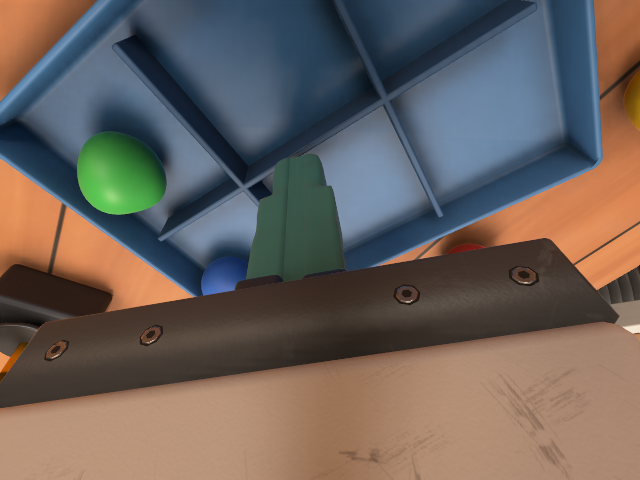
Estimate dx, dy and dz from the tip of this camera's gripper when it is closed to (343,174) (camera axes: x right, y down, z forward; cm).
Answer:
(2.1, -0.5, 2.3)

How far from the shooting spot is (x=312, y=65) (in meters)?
0.139

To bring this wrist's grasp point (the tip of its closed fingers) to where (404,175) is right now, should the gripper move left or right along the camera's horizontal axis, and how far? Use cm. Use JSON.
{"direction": "right", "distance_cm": 5.3}

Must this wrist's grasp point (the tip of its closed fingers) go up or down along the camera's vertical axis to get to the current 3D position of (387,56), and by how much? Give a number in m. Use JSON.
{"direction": "up", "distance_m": 0.048}

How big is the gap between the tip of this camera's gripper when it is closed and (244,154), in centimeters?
3.5

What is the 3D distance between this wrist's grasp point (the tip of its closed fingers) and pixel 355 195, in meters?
0.043

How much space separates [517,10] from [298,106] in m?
0.089

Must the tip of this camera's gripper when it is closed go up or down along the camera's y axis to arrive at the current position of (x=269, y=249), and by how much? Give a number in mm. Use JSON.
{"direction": "down", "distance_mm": 32}

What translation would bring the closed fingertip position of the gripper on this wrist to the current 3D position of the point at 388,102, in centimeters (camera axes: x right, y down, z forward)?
(3.6, -2.6, -1.7)

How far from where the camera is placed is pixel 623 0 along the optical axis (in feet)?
0.433

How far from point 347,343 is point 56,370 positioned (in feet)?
0.185

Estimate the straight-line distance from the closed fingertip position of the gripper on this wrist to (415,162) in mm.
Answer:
52

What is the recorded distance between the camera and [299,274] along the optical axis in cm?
8.8

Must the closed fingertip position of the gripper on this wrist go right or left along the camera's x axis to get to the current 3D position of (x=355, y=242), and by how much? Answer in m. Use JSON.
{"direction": "right", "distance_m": 0.030}

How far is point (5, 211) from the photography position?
0.602 ft

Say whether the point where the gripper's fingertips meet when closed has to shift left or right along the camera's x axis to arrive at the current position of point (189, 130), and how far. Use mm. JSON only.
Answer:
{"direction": "left", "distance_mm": 46}

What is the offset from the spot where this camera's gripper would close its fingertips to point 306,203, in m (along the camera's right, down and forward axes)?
(0.004, 0.017, -0.038)

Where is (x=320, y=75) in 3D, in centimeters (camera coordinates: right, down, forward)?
(0.0, -7.1, 14.1)

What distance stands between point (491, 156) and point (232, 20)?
0.136m

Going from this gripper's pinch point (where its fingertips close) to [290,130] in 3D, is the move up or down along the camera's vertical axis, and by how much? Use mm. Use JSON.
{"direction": "up", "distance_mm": 23}
